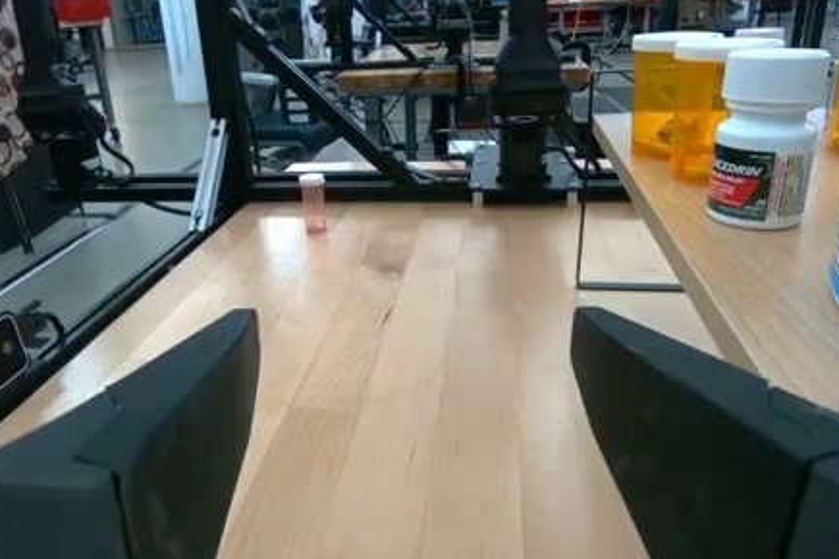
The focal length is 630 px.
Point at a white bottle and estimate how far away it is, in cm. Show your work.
Location: (772, 76)
Edge pixels: (753, 228), (781, 49)
Size in pixels = sqrt((781 - 753)^2 + (228 - 49)^2) = 181 px
Real size ≈ 6.8 cm
Depth = focal length * real size / size in pixels = 630 * 6.8 / 181 = 23.7 cm
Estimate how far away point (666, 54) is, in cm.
33.3
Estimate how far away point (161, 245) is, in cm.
70.8
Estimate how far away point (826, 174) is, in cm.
31.3
